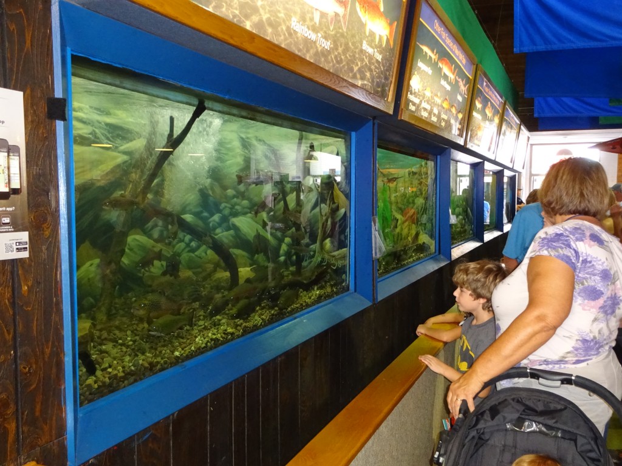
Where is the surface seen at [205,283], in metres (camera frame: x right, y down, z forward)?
(-0.44, 0.21, 2.03)

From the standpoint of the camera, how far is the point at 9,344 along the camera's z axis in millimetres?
1083

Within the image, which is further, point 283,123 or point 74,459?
point 283,123

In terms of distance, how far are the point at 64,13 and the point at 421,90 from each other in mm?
2626

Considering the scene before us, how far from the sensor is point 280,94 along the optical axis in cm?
216

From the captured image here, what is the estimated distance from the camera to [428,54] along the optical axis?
133 inches

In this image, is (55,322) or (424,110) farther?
(424,110)

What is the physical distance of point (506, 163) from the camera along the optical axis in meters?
7.71

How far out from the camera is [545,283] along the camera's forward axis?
1645mm

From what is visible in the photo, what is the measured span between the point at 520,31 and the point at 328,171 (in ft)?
5.58

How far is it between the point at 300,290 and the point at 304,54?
4.15ft

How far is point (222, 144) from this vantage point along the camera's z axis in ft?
6.87

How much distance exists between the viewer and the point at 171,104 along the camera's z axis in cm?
181

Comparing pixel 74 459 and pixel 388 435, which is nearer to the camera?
pixel 74 459

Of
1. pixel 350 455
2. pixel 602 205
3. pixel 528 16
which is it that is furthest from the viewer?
pixel 528 16

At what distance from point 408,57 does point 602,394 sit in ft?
7.42

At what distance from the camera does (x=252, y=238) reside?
232 centimetres

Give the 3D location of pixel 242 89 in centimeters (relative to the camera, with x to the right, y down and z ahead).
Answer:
(-28, -58, 199)

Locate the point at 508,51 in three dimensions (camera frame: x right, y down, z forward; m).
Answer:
(2.91, -2.67, 7.24)

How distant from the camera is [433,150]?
15.3ft

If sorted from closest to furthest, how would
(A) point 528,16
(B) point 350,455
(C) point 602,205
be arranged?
(C) point 602,205
(B) point 350,455
(A) point 528,16

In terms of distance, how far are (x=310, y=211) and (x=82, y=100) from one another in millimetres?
1493

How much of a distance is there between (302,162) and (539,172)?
14.5 meters
